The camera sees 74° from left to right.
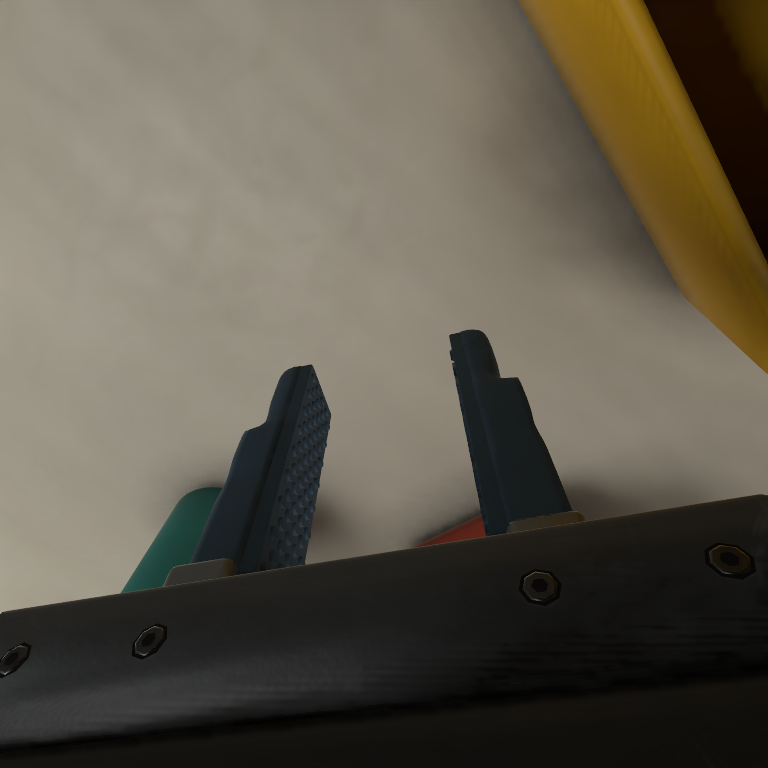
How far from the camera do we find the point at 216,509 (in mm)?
105

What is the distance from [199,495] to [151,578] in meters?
0.073

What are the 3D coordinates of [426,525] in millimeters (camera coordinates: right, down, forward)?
(32, 107, 382)

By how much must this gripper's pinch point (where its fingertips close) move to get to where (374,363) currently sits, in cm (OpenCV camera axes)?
(-0.7, -1.0, 16.0)

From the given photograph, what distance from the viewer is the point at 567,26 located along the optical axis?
166mm

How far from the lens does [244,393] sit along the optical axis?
0.336 metres

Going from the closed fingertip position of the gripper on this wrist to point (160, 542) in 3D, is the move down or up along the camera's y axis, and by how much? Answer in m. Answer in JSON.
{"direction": "down", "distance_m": 0.109}

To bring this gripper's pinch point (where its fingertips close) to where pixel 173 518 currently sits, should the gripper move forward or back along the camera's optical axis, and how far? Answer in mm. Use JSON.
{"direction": "forward", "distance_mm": 205}

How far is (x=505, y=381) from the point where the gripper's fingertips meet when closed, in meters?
0.046

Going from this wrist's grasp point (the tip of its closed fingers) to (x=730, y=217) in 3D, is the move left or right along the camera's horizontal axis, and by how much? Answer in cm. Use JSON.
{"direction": "right", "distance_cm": 9.5}

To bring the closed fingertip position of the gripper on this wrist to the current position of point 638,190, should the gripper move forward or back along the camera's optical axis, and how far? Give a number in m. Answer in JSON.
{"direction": "forward", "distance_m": 0.060}

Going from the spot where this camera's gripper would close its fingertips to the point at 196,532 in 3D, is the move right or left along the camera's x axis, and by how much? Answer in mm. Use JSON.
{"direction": "left", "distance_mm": 128}

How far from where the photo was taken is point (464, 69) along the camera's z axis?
230 millimetres

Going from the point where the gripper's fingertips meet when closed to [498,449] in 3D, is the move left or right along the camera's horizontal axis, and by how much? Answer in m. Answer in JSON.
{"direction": "right", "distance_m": 0.021}

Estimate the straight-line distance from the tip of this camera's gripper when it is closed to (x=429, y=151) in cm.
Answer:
14.8

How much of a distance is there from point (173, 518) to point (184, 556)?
45mm

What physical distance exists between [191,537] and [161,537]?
2.5cm

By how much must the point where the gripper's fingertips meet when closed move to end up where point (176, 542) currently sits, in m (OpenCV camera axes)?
(-0.138, 0.107, 0.180)

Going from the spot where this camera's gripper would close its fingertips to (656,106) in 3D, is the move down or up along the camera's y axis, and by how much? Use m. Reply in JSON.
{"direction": "up", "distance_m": 0.071}

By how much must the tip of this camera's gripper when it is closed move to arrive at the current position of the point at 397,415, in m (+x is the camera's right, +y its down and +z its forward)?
(0.008, 0.023, 0.178)
